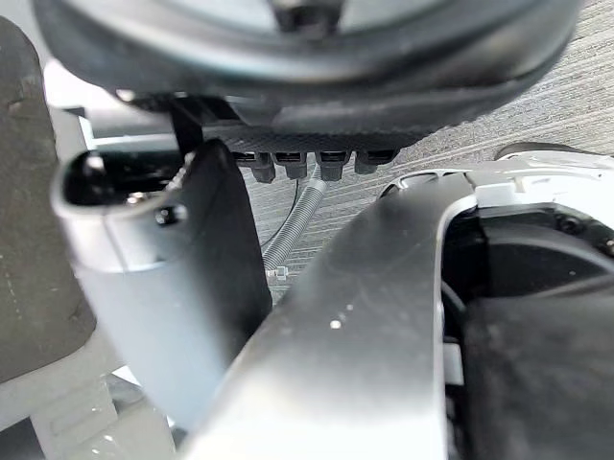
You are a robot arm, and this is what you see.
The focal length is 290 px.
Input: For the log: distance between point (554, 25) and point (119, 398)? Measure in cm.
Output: 27.9cm
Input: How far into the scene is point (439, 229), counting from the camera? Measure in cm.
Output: 8.5cm
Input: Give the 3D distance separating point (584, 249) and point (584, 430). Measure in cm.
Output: 6.9cm
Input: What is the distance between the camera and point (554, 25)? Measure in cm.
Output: 4.6cm
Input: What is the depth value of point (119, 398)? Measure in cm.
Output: 20.5cm
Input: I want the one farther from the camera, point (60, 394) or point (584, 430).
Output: point (60, 394)
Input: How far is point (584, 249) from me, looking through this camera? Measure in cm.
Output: 9.2cm
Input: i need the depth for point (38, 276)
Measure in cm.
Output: 16.6cm
